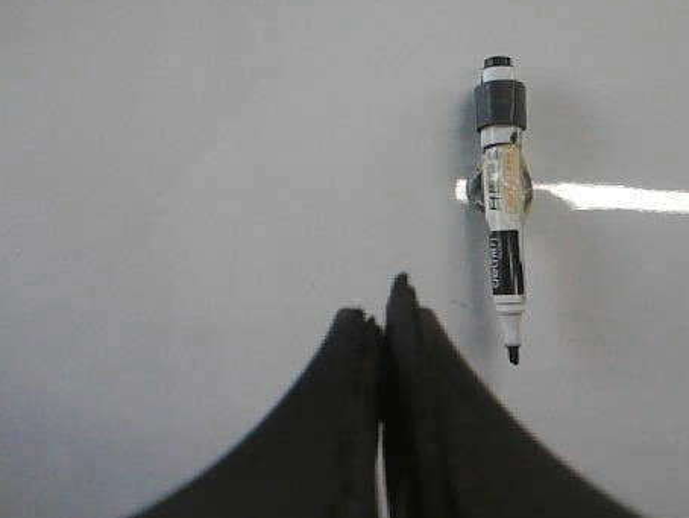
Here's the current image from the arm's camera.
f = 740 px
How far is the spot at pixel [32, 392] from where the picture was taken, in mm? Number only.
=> 371
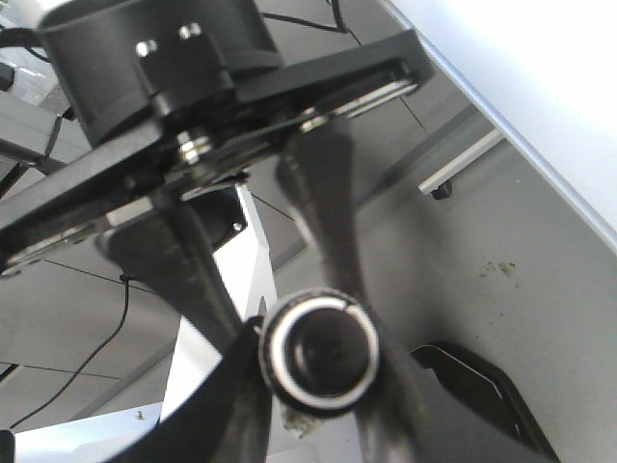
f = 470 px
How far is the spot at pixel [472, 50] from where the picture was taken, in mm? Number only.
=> 498
